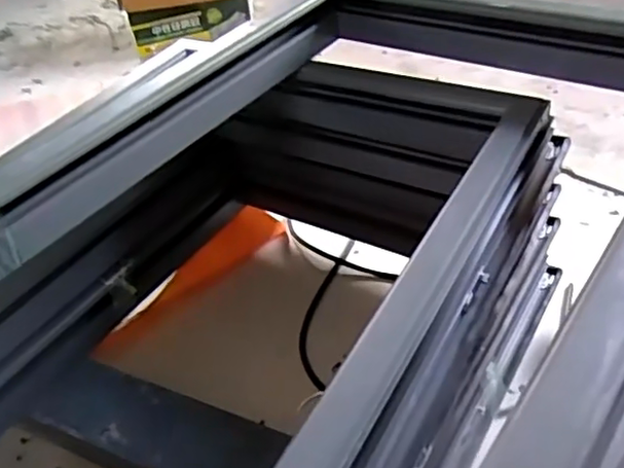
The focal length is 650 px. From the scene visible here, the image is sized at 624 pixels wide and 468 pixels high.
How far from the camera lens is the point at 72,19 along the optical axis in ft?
6.739

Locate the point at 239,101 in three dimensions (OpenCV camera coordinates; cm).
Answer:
(-8.5, -15.5, 76.4)

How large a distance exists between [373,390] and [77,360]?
54.8cm

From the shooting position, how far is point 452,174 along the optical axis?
80.8cm

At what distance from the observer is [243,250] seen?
1.101 metres

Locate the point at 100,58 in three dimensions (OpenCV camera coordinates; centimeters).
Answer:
(-57.4, -47.8, 179.5)

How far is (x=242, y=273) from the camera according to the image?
1.075m

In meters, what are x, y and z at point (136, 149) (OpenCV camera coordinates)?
(-0.179, -0.086, 0.675)

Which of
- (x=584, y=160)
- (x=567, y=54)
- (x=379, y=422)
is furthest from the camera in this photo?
(x=584, y=160)

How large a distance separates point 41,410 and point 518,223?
616mm

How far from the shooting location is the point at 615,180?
3.933 feet

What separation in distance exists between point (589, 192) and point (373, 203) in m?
0.447

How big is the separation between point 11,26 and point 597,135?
1722 millimetres

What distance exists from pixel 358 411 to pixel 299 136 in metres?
0.545

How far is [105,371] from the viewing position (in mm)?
871

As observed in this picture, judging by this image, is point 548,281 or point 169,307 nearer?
point 548,281

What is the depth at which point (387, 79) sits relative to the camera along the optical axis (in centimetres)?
78.3

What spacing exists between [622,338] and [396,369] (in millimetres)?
166

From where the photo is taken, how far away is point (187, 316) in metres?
0.997

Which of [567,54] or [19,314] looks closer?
[567,54]

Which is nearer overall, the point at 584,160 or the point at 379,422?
the point at 379,422

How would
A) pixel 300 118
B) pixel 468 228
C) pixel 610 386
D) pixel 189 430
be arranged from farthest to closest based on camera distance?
pixel 300 118 → pixel 189 430 → pixel 468 228 → pixel 610 386

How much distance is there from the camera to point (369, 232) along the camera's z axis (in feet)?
3.263
